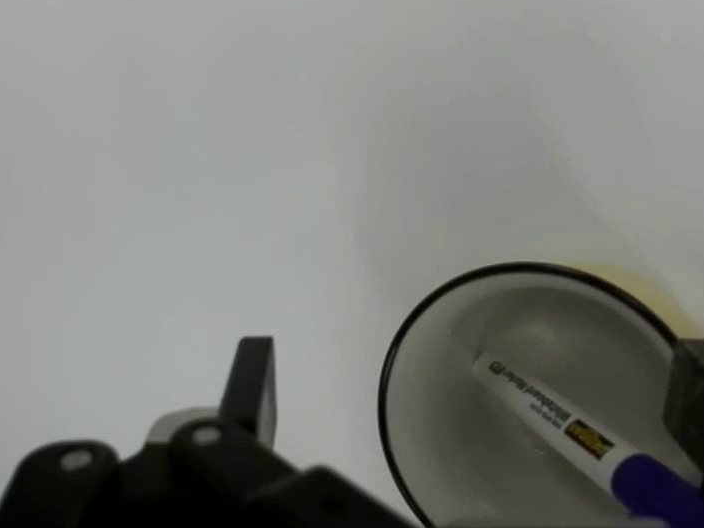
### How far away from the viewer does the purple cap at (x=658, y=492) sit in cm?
19.1

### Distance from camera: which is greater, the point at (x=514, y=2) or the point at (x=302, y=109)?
point at (x=302, y=109)

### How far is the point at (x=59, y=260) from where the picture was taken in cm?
42.3

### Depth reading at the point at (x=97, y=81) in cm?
39.6

